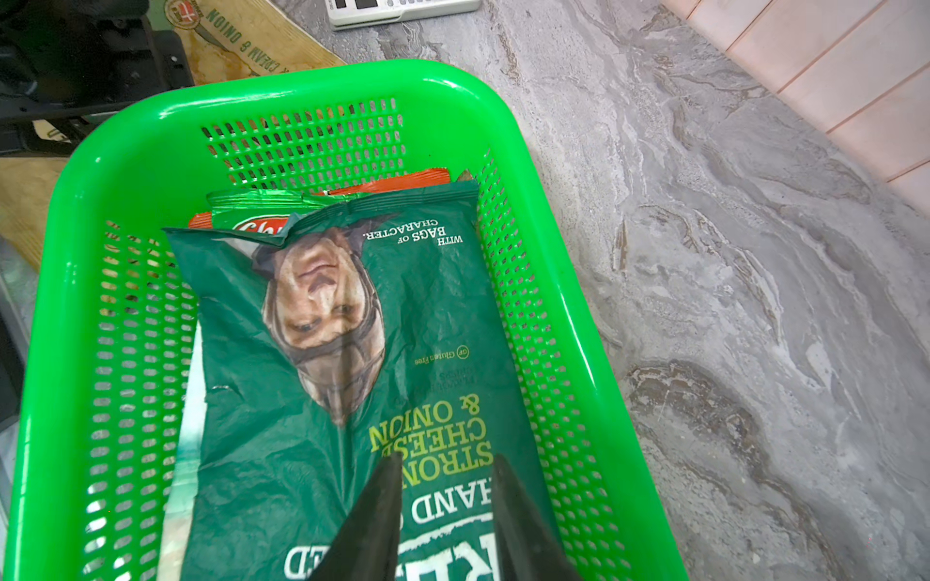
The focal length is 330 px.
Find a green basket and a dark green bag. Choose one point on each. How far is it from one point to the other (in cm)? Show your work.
Green basket: at (315, 129), depth ≈ 22.5 cm
Dark green bag: at (360, 361), depth ≈ 18.4 cm
Difference across the image ≈ 14.7 cm
Depth difference = 22.5 - 18.4 = 4.1 cm
Distance = √(difference across the image² + depth difference²) = √(14.7² + 4.1²) = 15.3 cm
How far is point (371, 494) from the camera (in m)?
0.07
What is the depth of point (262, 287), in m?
0.19
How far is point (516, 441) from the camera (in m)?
0.19
